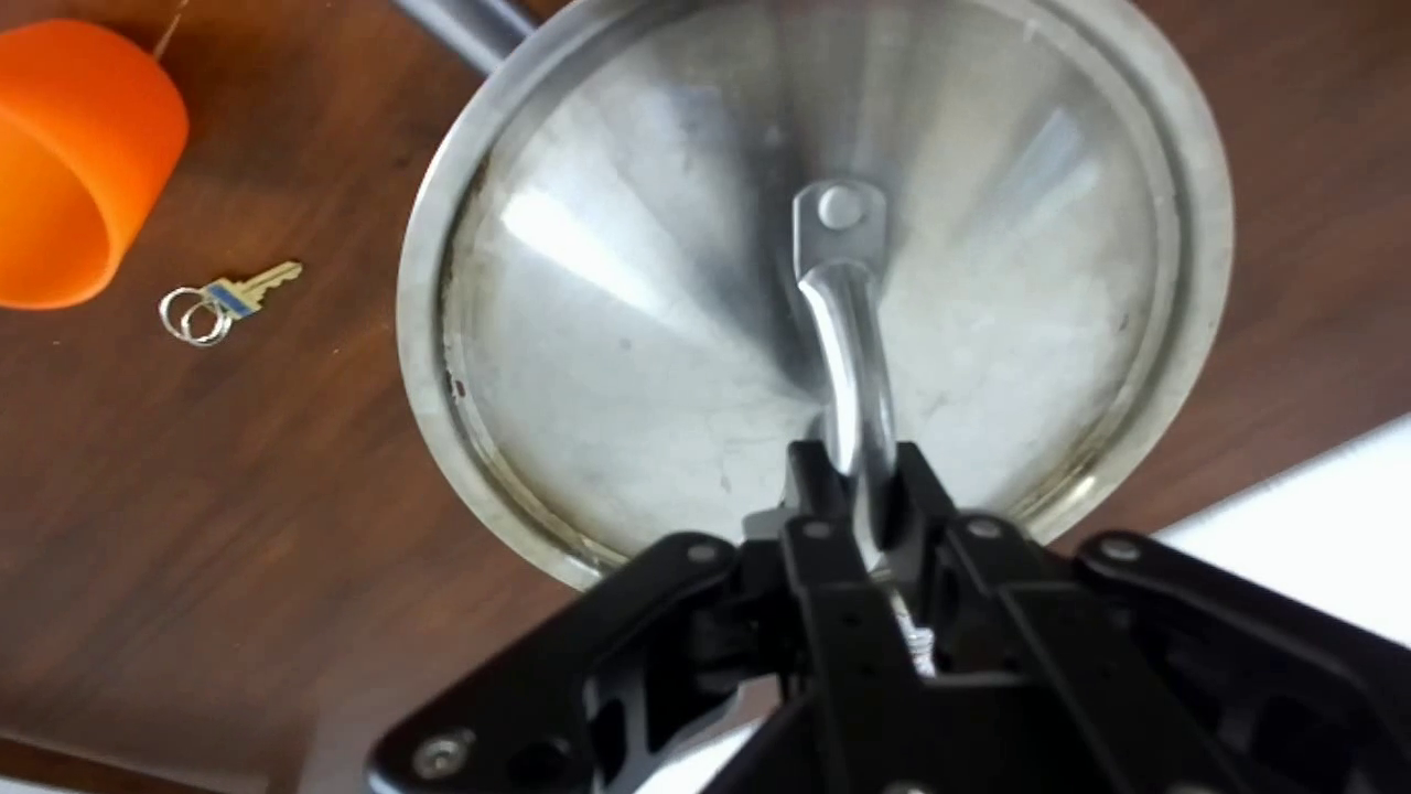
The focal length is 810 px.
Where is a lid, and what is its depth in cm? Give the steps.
Pixel: (614, 362)
Opposite edges: (399, 293), (1224, 293)
Apparent size = 1224 - 399 = 825 px
Physical size ~ 18.5 cm
Distance = focal length * physical size / apparent size = 810 * 18.5 / 825 = 18.2 cm
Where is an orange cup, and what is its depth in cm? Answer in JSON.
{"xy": [90, 100], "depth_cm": 25.4}
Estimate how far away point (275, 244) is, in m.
0.35
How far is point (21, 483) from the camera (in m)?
0.44
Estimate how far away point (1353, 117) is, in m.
0.34
